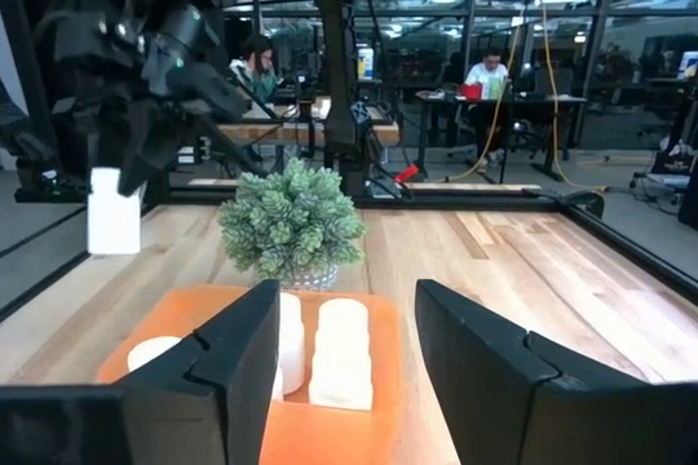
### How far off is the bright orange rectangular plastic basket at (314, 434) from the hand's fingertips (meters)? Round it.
It's 0.16 meters.

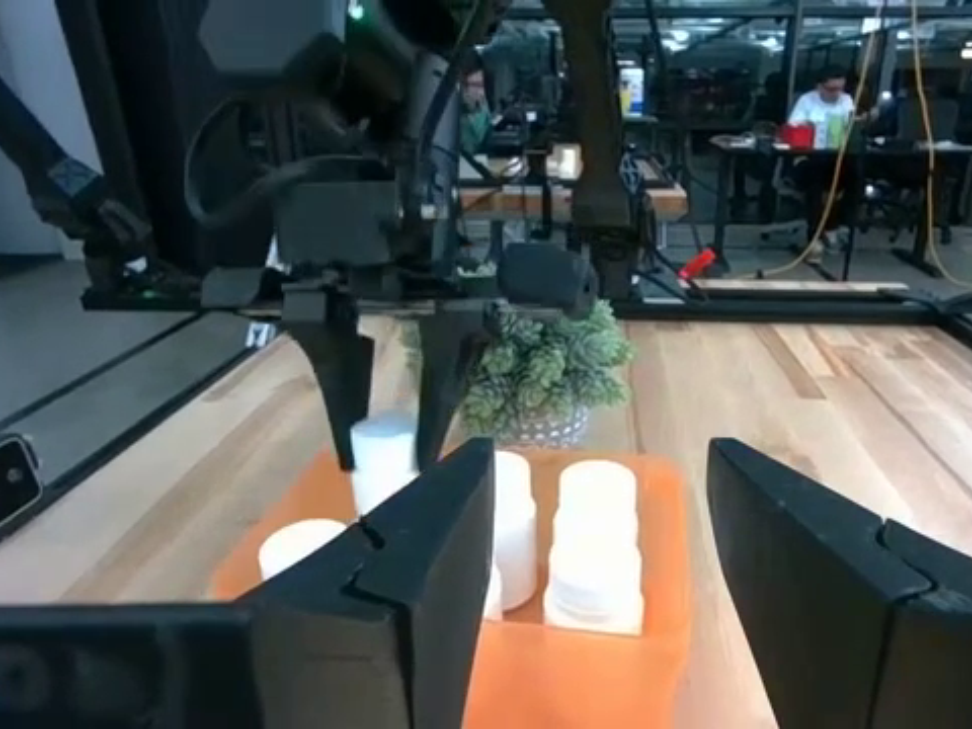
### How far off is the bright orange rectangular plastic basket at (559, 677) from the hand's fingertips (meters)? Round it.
It's 0.15 meters.

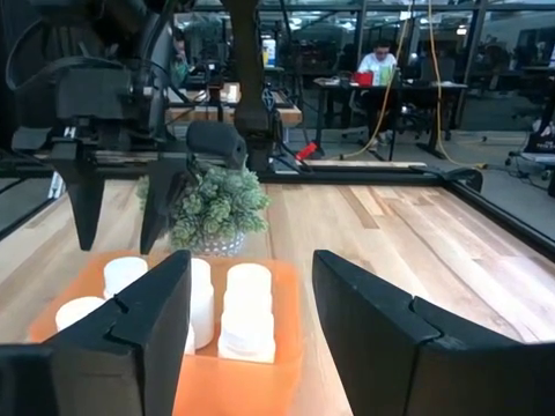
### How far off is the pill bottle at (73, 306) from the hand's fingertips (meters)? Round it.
It's 0.20 meters.

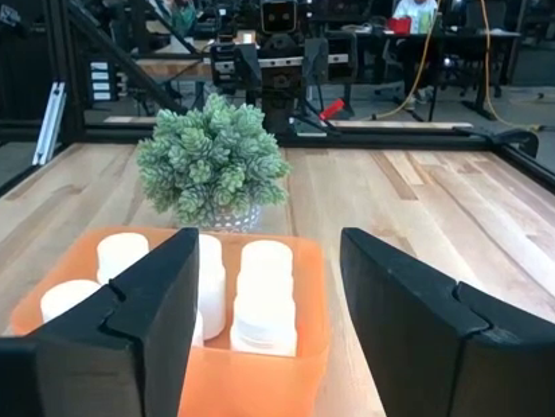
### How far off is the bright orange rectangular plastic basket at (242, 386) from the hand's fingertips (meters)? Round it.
It's 0.15 meters.

